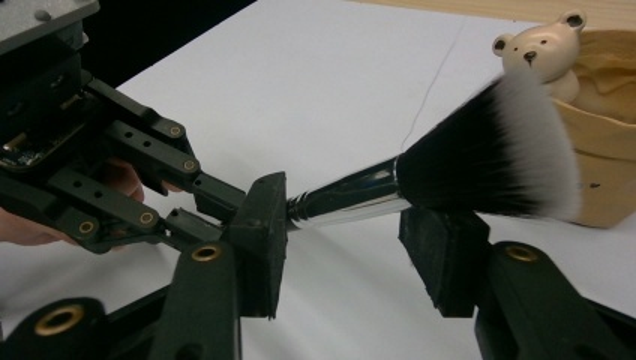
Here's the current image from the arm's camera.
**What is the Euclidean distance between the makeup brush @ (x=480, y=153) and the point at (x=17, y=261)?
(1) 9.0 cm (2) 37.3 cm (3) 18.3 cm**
(2) 37.3 cm

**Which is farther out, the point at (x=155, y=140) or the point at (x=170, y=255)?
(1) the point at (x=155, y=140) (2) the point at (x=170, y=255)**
(2) the point at (x=170, y=255)

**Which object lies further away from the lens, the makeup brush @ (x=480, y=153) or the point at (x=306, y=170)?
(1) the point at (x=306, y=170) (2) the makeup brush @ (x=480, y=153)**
(1) the point at (x=306, y=170)

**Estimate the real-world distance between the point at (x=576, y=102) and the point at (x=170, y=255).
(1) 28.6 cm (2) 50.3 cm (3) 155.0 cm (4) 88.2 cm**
(1) 28.6 cm

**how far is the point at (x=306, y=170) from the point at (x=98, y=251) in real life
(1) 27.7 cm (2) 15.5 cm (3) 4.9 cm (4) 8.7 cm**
(2) 15.5 cm

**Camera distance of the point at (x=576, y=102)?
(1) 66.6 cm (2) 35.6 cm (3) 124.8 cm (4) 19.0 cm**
(4) 19.0 cm

